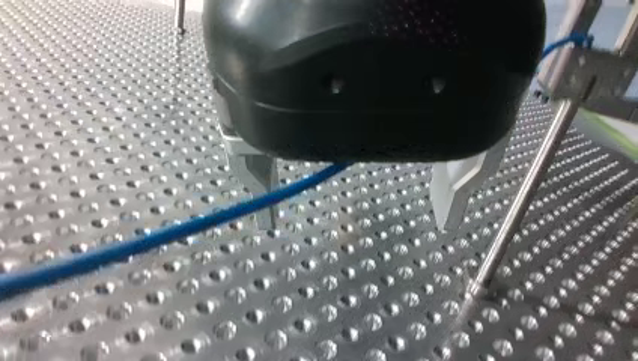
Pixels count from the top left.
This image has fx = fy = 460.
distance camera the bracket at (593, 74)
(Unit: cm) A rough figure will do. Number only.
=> 18
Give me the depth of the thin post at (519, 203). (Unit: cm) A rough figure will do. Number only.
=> 21
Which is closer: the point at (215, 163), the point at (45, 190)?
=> point at (45, 190)
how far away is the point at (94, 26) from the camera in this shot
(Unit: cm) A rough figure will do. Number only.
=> 51
